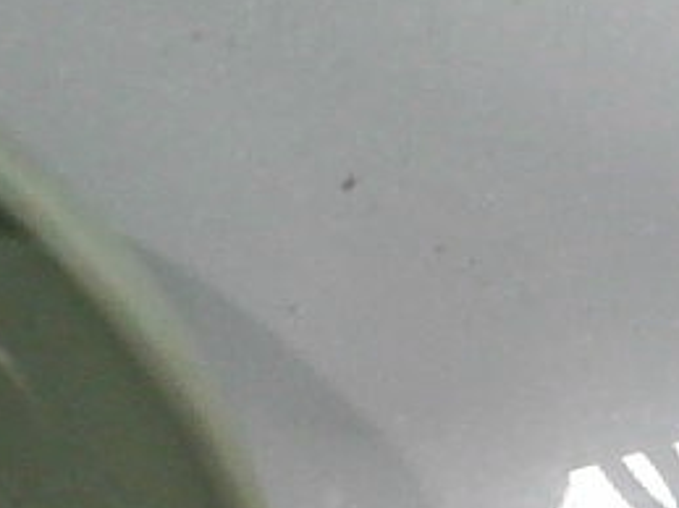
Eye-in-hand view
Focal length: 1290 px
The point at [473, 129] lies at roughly 15 cm from the camera.
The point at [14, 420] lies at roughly 15 cm from the camera.
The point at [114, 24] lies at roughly 15 cm from the camera.
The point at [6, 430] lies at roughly 15 cm from the camera.
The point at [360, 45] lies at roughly 15 cm from the camera.
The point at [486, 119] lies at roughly 15 cm from the camera.
